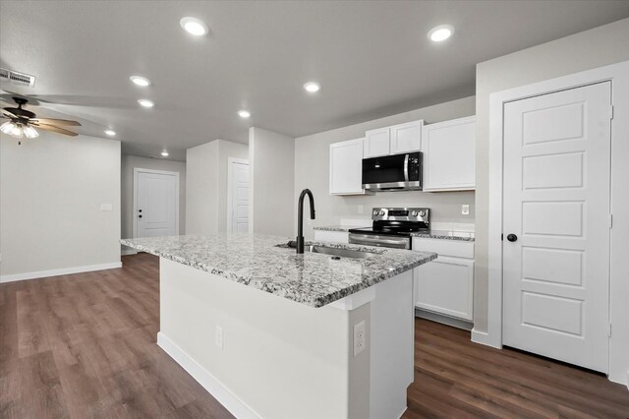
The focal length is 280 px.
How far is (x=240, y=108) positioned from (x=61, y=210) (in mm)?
3847

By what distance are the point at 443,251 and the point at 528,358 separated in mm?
1038

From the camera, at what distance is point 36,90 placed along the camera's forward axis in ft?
10.0

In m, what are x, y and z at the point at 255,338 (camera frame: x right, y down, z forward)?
(-0.31, 0.67, 1.44)

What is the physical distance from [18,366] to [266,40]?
10.1 ft

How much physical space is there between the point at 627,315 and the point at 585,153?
1137 millimetres

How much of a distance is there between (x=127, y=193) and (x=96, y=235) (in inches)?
67.6

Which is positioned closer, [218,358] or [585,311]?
[218,358]

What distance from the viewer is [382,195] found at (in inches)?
157

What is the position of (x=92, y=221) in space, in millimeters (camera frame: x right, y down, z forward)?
(-4129, 229, 5199)

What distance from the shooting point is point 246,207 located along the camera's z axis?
19.1 feet

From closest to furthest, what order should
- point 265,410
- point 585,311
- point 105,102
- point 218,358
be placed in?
point 265,410 < point 218,358 < point 585,311 < point 105,102

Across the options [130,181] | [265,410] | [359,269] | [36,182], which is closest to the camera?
[359,269]

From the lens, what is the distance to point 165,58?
243 cm

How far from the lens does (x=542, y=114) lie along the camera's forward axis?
7.22ft

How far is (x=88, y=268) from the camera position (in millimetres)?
5141

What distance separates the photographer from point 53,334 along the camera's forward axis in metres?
2.58

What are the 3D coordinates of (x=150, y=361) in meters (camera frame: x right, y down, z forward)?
(-1.26, 1.16, 2.14)

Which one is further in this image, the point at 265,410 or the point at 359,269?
the point at 265,410

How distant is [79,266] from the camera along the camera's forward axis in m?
5.04

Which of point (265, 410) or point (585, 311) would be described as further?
point (585, 311)

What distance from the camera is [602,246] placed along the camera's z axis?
1976mm

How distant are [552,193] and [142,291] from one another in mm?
4744
